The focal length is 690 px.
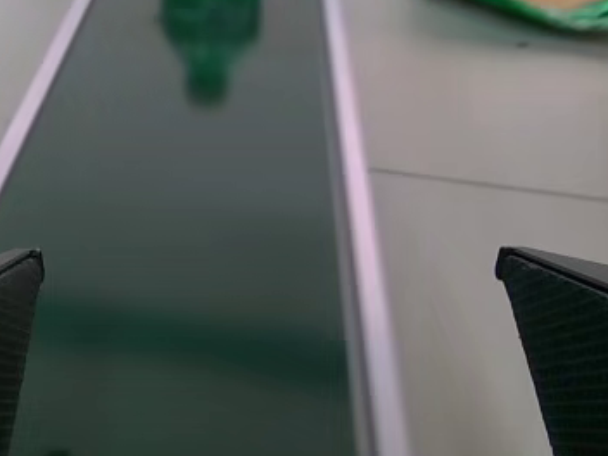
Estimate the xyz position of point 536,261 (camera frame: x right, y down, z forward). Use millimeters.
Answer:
(32, 5, 100)

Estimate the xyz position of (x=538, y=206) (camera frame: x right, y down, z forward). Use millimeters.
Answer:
(94, -9, 291)

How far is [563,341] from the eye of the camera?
92mm

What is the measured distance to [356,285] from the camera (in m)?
0.145

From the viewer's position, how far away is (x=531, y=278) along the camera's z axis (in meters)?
0.100

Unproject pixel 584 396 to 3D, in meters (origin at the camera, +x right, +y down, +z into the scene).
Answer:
(0.033, 0.020, 0.087)

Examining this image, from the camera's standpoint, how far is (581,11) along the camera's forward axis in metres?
0.397

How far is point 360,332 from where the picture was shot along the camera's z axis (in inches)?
5.41

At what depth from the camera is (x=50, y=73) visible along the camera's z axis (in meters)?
0.203

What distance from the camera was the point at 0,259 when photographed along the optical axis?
0.291ft

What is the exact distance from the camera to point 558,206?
293 millimetres

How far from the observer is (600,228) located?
0.939 feet
